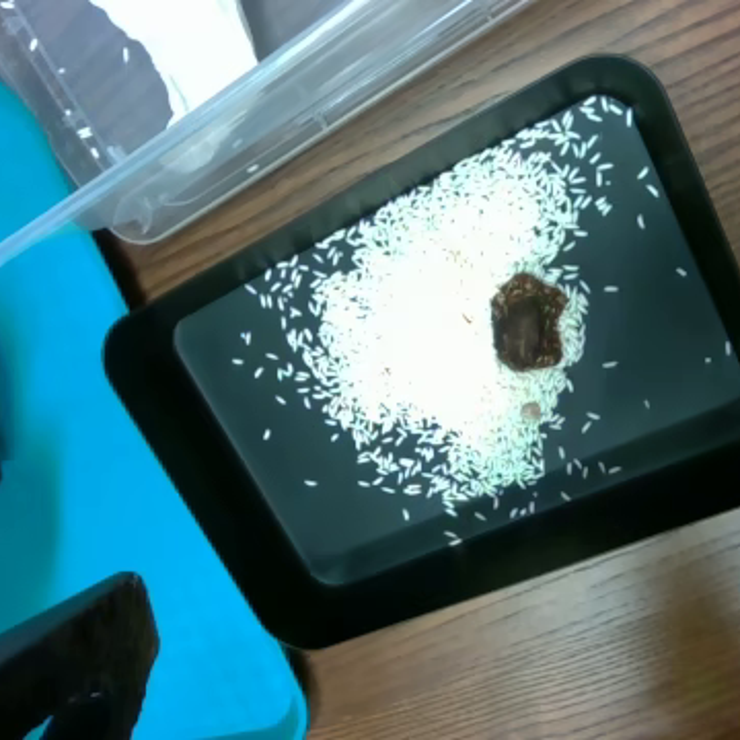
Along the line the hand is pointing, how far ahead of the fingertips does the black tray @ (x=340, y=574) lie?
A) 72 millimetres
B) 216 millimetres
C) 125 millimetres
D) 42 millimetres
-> B
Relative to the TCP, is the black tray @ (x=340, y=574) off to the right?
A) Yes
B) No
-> B
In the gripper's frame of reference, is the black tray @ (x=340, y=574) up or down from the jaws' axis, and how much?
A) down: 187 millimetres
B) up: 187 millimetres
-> A
